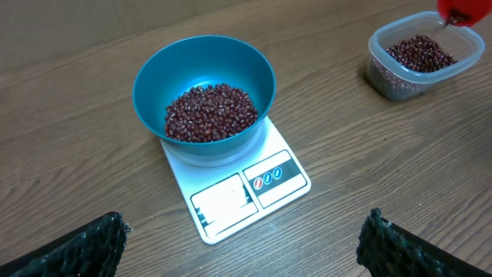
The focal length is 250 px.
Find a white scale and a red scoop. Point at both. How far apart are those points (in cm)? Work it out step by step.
White scale: at (240, 184), depth: about 31.6 cm
Red scoop: at (462, 12), depth: about 32.3 cm
Offset in the image plane: about 36.4 cm
Depth offset = 32.3 - 31.6 = 0.7 cm
Straight-line distance = sqrt(offset in the image plane^2 + depth offset^2) = sqrt(36.4^2 + 0.7^2) = 36.4 cm
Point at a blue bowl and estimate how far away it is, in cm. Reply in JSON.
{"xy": [204, 61], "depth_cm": 35.7}
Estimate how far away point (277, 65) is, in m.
0.46
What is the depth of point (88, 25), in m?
0.46
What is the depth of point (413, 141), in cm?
36.9
